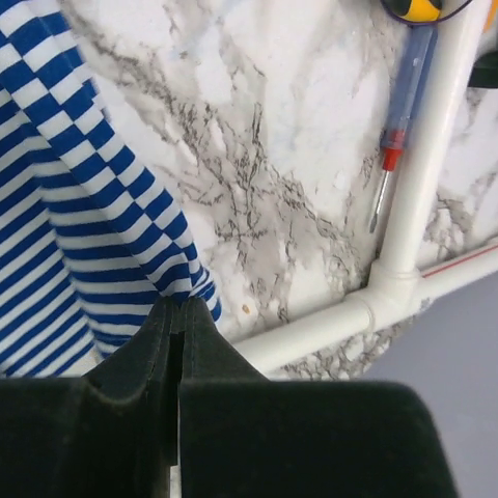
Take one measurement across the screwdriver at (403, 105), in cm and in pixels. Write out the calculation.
True span ≈ 13.3 cm
Endpoints: (370, 232), (425, 25)
Span in the image = √((425 - 370)² + (232 - 25)²) = 214 px
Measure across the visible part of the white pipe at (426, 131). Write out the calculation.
True span ≈ 2.2 cm
Endpoints: (414, 128), (449, 138)
Span in the image = √((449 - 414)² + (138 - 128)²) = 36 px
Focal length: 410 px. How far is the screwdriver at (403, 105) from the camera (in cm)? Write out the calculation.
Depth = focal length × true span / span in the image = 410 × 13.3 / 214 = 25.5 cm
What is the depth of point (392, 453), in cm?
3.0
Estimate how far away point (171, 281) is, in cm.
15.7
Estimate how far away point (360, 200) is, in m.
0.28
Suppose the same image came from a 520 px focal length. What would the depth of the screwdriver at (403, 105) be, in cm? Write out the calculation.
Depth = focal length × true span / span in the image = 520 × 13.3 / 214 = 32.3 cm
